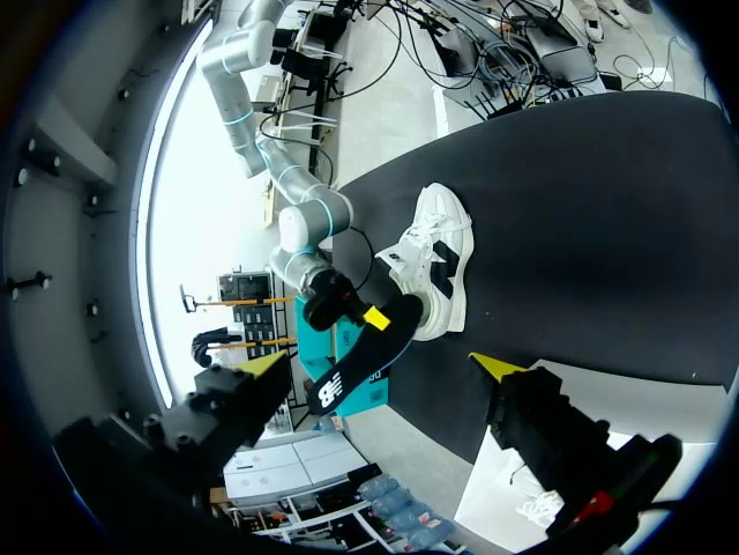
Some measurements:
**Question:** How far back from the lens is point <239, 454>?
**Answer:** Estimated at 220 cm.

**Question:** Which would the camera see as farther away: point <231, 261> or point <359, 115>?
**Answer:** Point <231, 261>.

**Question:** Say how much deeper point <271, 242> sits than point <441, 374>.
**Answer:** Estimated 261 cm.

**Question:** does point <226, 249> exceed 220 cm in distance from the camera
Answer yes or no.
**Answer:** yes

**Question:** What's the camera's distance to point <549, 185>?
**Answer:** 28 cm, roughly.

